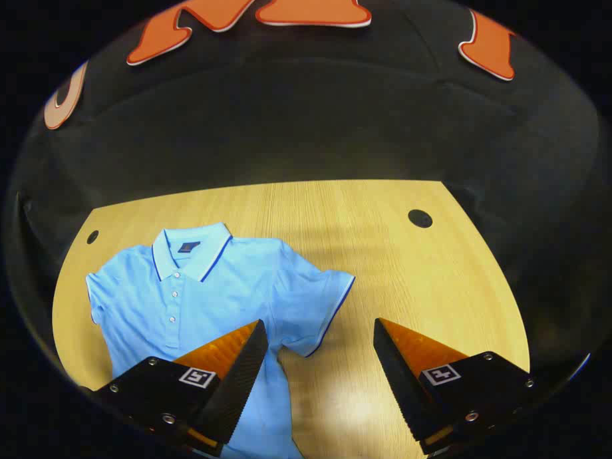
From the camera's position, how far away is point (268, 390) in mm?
182

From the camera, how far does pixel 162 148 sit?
1.129ft

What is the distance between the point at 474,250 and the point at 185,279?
1.742 ft

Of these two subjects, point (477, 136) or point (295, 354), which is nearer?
point (295, 354)

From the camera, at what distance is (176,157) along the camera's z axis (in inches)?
14.95

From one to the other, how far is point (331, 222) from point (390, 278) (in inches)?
6.29

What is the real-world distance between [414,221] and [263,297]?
0.318 meters

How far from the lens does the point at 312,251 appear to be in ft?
1.133

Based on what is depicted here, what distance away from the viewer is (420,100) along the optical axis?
10.57 inches

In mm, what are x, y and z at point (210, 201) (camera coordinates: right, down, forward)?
(-224, -75, 462)

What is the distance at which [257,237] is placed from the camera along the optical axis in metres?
0.378

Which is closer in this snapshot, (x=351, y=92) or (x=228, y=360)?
(x=228, y=360)

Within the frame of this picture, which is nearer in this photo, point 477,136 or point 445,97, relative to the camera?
point 445,97

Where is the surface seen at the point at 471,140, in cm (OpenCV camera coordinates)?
(37.1, -23.2, 33.5)

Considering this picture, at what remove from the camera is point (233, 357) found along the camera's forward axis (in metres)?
0.089

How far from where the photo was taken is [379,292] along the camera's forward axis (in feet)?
0.920

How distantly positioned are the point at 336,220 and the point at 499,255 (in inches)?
24.42

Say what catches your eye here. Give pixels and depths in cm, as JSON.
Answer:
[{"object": "sleeve", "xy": [314, 307], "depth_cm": 27.3}, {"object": "wooden table", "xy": [421, 281], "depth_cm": 28.6}, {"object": "shirt", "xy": [187, 294], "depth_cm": 29.5}]
